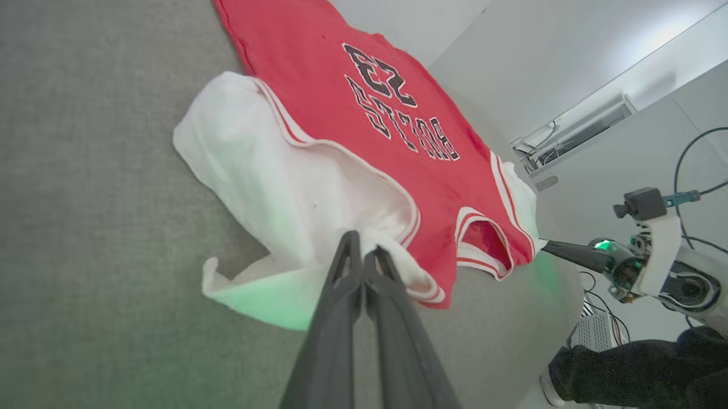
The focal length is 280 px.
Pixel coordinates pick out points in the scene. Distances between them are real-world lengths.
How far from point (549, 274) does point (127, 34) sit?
1.889 ft

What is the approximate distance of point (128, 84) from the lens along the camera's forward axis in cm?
16.2

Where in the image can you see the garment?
(342, 108)

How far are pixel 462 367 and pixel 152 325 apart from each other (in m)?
0.218

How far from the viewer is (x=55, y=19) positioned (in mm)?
156

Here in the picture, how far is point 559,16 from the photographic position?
2.424 feet

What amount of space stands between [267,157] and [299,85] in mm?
109

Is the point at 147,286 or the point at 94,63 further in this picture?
the point at 94,63

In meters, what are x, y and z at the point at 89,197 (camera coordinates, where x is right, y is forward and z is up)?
(-0.123, 0.123, 0.000)

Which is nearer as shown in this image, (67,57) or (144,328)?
(144,328)

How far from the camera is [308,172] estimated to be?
17.3cm

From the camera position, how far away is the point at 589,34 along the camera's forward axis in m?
0.819

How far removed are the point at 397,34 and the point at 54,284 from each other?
0.647 meters

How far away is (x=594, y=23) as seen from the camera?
0.784 meters

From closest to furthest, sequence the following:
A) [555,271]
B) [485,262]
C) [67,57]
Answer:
[67,57] < [485,262] < [555,271]

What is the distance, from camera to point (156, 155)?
0.150 meters

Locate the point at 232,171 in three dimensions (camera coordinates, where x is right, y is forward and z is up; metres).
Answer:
(-0.070, 0.152, 0.014)

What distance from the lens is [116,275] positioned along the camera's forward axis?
11.6 centimetres
